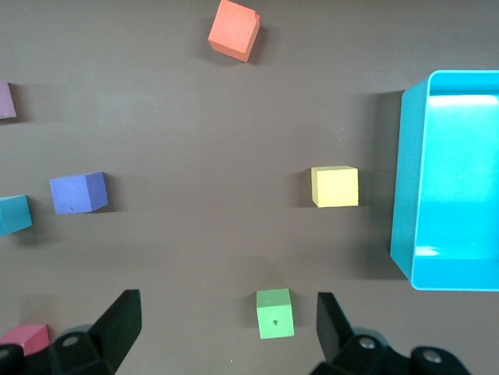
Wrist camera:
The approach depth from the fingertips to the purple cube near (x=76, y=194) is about 13.4 inches.
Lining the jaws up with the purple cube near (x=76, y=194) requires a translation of 10.9 inches to the left and 0.4 inches up.
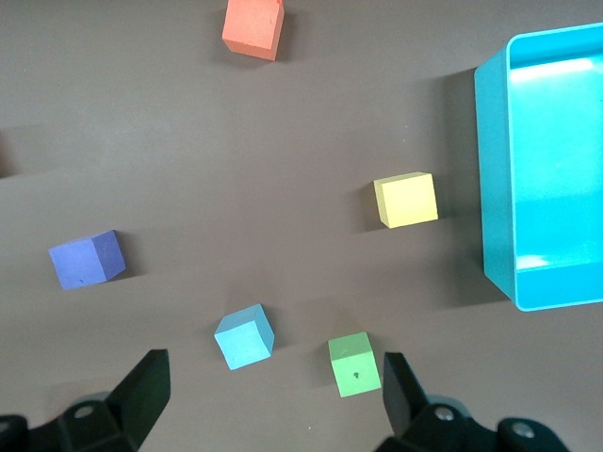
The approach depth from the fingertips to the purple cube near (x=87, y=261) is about 12.6 inches.
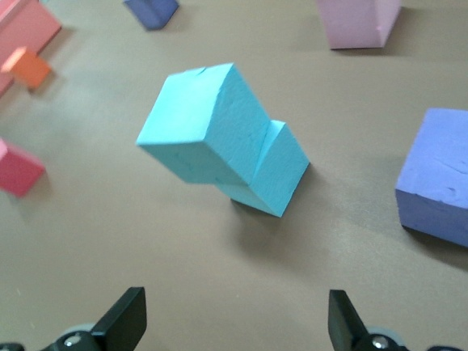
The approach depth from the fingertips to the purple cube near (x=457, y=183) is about 0.2 inches.
